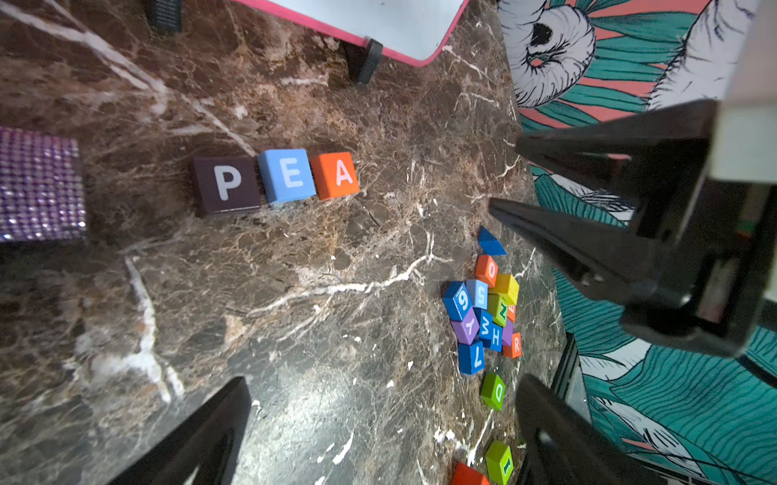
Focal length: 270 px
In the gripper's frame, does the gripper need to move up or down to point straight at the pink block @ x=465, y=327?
Down
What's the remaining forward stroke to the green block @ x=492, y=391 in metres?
Approx. 0.150 metres
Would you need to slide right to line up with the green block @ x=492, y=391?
Yes
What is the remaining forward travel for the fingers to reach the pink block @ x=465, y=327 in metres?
Approx. 0.160 metres
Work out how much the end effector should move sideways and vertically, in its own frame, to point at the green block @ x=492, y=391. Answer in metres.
Right: 0.133 metres; down: 0.216 metres
